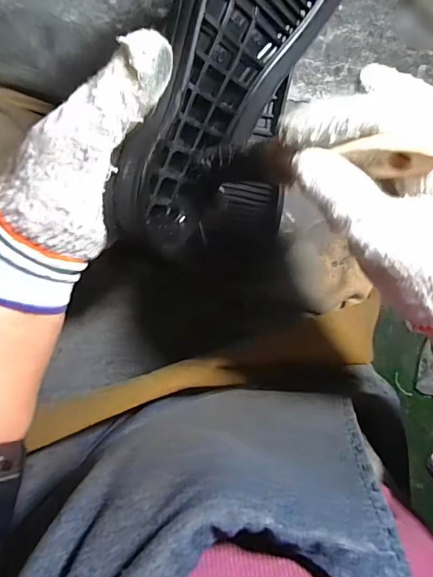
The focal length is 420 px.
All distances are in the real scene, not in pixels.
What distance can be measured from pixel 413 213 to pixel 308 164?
0.056 metres

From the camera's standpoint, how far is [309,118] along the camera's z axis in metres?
0.195

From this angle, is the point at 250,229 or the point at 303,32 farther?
the point at 250,229

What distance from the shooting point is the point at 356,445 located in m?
0.285

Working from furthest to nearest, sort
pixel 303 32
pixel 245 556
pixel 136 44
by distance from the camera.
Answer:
pixel 303 32 → pixel 245 556 → pixel 136 44

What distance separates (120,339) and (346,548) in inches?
12.09

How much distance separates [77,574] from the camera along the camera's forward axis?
207 mm

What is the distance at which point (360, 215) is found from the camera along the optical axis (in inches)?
7.60

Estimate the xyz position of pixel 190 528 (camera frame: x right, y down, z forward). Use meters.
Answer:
(-0.010, 0.099, 0.194)

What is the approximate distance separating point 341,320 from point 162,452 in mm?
242

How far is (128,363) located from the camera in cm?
46.4

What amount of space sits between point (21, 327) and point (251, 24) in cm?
21.9

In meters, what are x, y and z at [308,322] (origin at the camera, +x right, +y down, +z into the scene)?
(0.098, 0.032, 0.441)

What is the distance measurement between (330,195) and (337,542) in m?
0.157

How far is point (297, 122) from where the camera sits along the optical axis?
198 mm

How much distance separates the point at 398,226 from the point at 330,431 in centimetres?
16.8

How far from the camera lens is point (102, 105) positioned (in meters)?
0.196

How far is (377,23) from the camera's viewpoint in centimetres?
39.8

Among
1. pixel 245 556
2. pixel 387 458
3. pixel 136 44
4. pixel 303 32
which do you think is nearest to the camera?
pixel 136 44

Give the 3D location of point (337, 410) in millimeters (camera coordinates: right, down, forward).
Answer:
(93, 89, 325)

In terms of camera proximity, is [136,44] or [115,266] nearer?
[136,44]

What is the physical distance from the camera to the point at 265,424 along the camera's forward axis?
30.7 cm

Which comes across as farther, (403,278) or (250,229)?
(250,229)
